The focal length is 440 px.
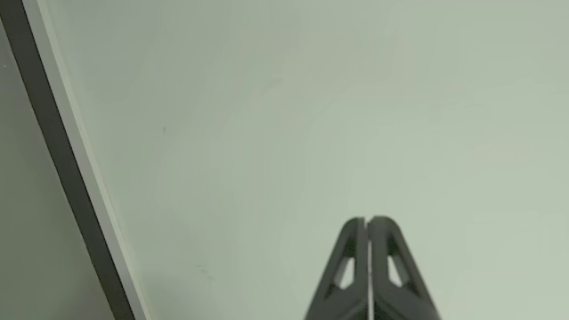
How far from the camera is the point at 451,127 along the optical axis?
0.617 m

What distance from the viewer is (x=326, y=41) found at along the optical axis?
0.603 m

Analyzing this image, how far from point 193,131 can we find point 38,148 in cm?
24.2

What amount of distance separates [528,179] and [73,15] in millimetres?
698

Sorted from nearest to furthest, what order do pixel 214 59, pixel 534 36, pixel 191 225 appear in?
pixel 534 36 < pixel 214 59 < pixel 191 225

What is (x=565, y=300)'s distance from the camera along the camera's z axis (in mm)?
703

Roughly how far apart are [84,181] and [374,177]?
47.2cm

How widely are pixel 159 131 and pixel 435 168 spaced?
0.428 metres

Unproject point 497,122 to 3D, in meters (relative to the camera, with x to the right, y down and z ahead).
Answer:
(0.310, -0.057, 0.600)

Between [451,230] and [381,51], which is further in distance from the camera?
[451,230]

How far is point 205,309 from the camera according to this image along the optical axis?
862 millimetres

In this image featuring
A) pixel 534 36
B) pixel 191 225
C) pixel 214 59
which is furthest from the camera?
pixel 191 225

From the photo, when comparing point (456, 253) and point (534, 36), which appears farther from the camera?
point (456, 253)

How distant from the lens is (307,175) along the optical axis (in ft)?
2.283

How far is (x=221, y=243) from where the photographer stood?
785 millimetres

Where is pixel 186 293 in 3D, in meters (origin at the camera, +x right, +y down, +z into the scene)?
(-0.183, 0.255, 0.851)

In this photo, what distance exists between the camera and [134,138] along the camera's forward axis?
0.724 metres

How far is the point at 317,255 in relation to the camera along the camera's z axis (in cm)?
75.8

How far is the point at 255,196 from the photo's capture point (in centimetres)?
72.9

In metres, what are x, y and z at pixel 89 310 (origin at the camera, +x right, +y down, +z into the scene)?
(-0.352, 0.276, 0.835)

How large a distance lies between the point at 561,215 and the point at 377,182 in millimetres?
307

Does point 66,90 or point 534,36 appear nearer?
point 534,36

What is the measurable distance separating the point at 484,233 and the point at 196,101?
1.652 ft
